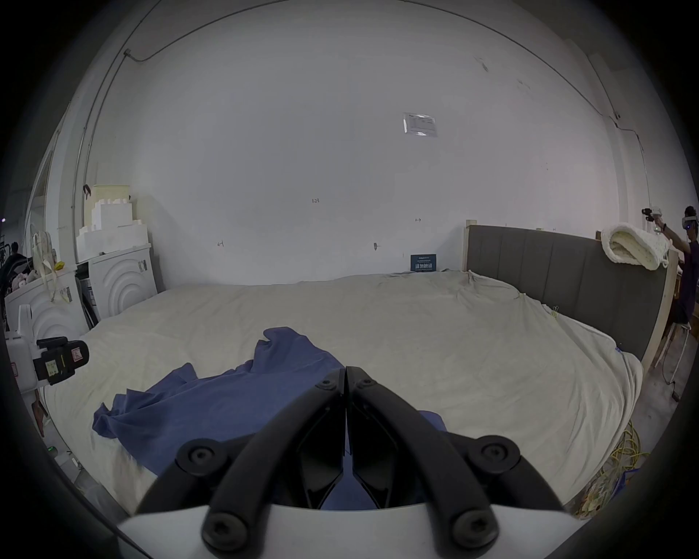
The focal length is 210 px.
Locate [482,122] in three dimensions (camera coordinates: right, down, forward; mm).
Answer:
(974, -1158, 1008)

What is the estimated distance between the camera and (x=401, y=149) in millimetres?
1075

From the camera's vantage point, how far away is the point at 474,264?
1.072m

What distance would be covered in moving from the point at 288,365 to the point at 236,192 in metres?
1.134

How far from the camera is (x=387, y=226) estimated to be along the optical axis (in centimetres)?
119.6

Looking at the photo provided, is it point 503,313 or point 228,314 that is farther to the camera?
point 228,314

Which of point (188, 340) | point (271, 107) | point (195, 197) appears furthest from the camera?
point (195, 197)

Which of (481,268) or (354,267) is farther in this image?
(354,267)

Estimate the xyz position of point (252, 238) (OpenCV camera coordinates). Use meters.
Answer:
(-0.597, -0.259, 1.170)

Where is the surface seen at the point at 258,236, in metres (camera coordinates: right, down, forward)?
(-0.559, -0.265, 1.169)

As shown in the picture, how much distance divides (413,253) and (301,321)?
0.854 meters

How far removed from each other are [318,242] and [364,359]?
0.864m

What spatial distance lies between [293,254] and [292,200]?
0.327 meters

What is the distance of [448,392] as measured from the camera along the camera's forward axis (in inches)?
13.48

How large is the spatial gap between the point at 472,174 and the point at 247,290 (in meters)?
1.595

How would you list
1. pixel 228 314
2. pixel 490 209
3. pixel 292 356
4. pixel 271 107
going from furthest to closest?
pixel 490 209, pixel 271 107, pixel 228 314, pixel 292 356

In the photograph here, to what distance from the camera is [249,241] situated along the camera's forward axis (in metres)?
1.172

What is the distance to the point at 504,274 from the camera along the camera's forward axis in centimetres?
80.6

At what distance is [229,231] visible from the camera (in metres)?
1.147

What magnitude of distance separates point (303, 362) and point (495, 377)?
442 millimetres

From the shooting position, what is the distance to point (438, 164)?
1.104 meters

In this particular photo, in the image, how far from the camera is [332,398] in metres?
0.076

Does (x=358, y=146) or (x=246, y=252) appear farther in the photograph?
(x=246, y=252)
